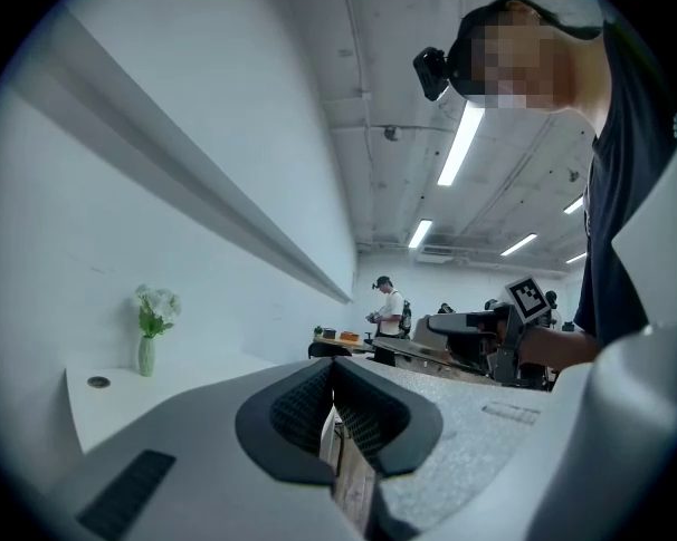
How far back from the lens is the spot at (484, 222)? About 340 cm.
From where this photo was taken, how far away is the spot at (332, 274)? Roughly 222 cm from the viewpoint.
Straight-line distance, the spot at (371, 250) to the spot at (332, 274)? Roughly 321 cm in a straight line.
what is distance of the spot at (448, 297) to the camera It's about 447 cm away.
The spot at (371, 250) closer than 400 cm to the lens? nope
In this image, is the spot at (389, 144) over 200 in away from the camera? nope
